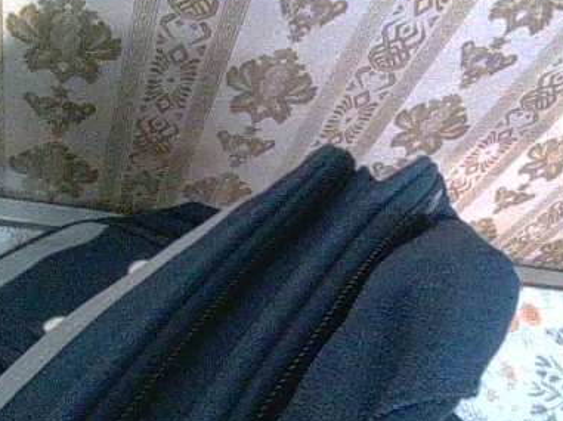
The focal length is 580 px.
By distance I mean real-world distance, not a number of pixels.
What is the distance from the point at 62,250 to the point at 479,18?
1.158 feet

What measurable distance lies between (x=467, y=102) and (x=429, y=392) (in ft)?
1.391

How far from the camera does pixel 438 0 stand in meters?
0.386

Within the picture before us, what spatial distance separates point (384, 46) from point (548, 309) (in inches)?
15.83

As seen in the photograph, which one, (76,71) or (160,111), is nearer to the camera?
(76,71)

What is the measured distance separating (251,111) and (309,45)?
0.239 ft

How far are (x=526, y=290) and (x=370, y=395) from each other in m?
0.635

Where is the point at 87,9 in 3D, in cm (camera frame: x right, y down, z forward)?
(-11.9, -12.3, 37.1)

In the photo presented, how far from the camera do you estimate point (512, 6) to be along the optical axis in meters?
0.393

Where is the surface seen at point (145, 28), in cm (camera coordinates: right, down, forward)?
(-8.7, -11.6, 38.5)

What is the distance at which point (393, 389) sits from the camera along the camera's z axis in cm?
7.8

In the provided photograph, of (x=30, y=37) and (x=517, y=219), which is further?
(x=517, y=219)

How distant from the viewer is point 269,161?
1.643ft

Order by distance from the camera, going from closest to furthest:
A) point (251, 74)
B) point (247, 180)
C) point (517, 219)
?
1. point (251, 74)
2. point (247, 180)
3. point (517, 219)

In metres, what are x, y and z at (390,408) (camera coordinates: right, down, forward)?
(0.015, 0.027, 0.075)

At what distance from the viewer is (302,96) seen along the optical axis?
1.455ft

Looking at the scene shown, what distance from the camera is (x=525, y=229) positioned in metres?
0.630

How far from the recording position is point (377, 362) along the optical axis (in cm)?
8.3

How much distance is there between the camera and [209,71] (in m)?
0.418

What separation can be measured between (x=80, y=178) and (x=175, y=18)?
181 mm

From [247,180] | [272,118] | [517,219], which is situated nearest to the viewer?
[272,118]

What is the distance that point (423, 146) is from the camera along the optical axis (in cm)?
50.4

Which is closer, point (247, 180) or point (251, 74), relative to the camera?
point (251, 74)
